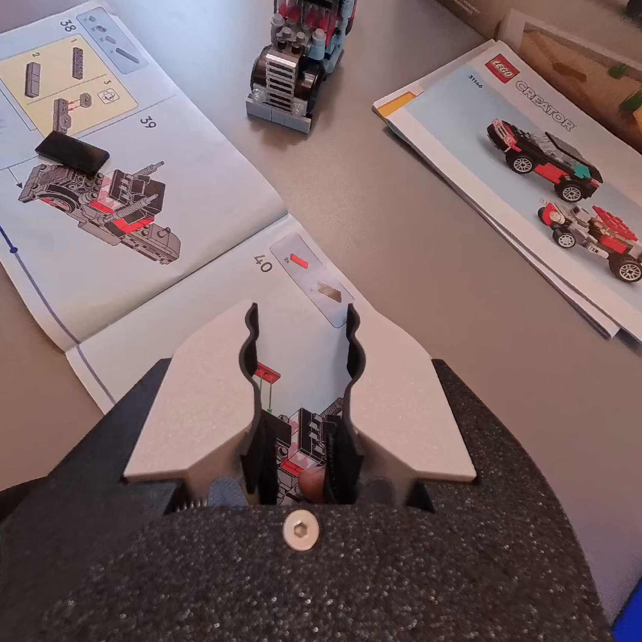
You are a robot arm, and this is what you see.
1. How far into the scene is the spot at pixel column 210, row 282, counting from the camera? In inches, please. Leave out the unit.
5.8
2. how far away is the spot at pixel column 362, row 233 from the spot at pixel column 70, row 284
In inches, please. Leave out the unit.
5.8
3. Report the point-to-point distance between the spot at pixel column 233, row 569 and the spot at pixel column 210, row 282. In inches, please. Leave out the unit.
4.9
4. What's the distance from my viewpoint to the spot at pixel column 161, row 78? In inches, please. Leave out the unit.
7.1
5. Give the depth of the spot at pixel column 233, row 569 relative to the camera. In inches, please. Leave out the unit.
1.8
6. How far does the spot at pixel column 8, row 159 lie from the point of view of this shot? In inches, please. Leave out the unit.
5.8
